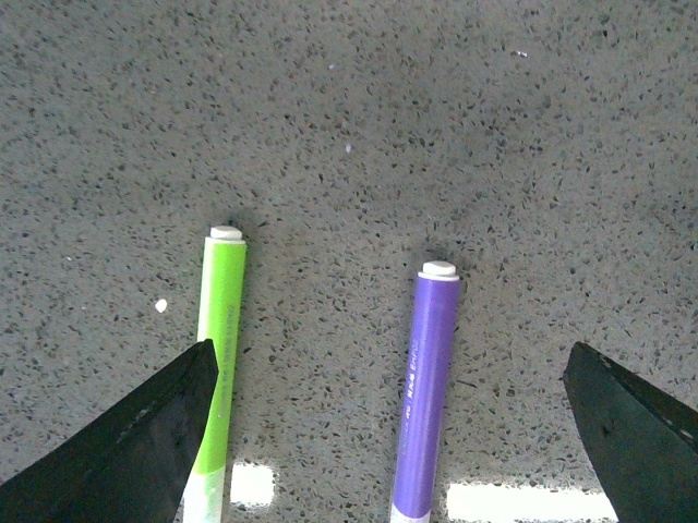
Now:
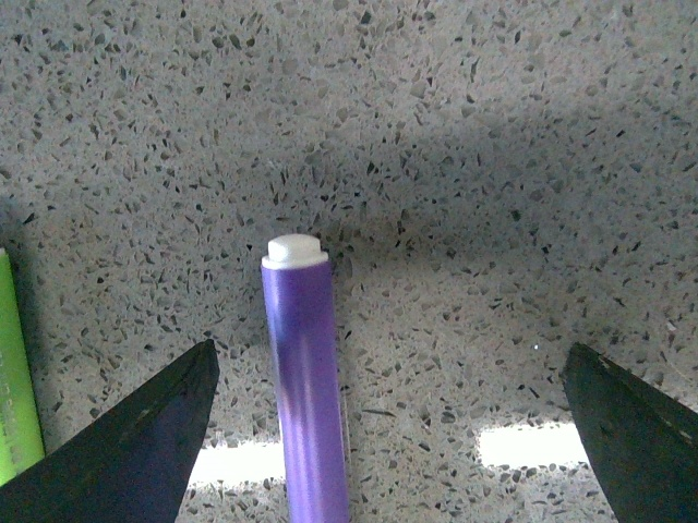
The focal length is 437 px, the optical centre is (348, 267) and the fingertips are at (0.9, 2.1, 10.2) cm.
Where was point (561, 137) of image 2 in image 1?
[605, 229]
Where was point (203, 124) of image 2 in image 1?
[391, 186]
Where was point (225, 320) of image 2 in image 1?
[378, 309]
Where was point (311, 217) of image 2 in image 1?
[448, 252]
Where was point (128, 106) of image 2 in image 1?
[346, 167]
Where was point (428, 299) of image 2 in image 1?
[511, 313]
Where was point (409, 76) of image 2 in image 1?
[522, 180]
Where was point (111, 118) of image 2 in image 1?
[334, 172]
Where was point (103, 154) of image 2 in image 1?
[323, 192]
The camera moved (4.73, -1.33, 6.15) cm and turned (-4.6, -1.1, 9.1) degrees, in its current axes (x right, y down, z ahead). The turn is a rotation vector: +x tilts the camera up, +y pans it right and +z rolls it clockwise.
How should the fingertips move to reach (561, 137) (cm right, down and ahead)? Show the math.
Match in image 1: (605, 229)
Lens distortion: small
Corrected for the turn = (605, 229) rotated by (4.6, 1.1, -9.1) degrees = (608, 151)
Disparity in x = 608 - 561 = 47 px
Pixels from centre = 608 - 348 = 260 px
Depth = (focal length * move right - pixels from centre * move ahead) / disparity = (437 * 4.73 - 260 * 6.15) / 47 = (2067.01 - 1599) / 47 = 468.01 / 47 = 10.0 cm
Right of the camera = (x - centre x) * depth / focal length = (561 - 348) * 10.0 / 437 = 4.9 cm
Down from the camera = (y - centre y) * depth / focal length = (137 - 267) * 10.0 / 437 = -3.0 cm
From the fingertips = (right, down, depth) - fingertips = (4.9, -3.0, 10.0) - (0.9, 2.1, 10.2) = (4.0, -5.1, -0.2) cm
Would closing now pinch that exact spot? no
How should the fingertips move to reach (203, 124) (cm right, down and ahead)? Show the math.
Match in image 1: (391, 186)
Lens distortion: small
Corrected for the turn = (391, 186) rotated by (4.6, 1.1, -9.1) degrees = (384, 142)
Disparity in x = 384 - 203 = 181 px
Pixels from centre = 384 - 348 = 36 px
Depth = (focal length * move right - pixels from centre * move ahead) / disparity = (437 * 4.73 - 36 * 6.15) / 181 = (2067.01 - 221.4) / 181 = 1845.61 / 181 = 10.2 cm
Right of the camera = (x - centre x) * depth / focal length = (203 - 348) * 10.2 / 437 = -3.4 cm
Down from the camera = (y - centre y) * depth / focal length = (124 - 267) * 10.2 / 437 = -3.3 cm
From the fingertips = (right, down, depth) - fingertips = (-3.4, -3.3, 10.2) - (0.9, 2.1, 10.2) = (-4.3, -5.4, 0.0) cm
Would closing now pinch that exact spot? no
